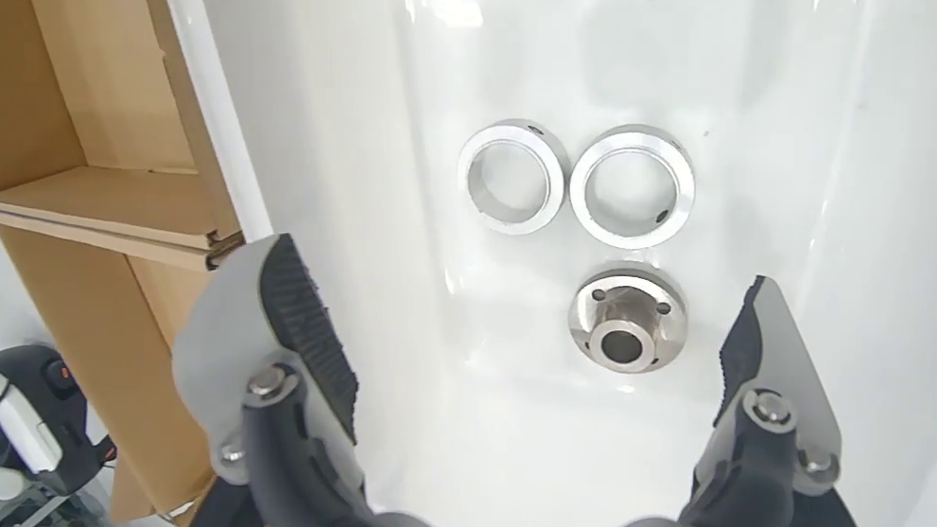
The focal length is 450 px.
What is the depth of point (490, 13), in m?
0.18
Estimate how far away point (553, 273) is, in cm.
22.3
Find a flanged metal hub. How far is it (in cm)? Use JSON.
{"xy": [630, 327], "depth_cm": 19.7}
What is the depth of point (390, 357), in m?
0.28
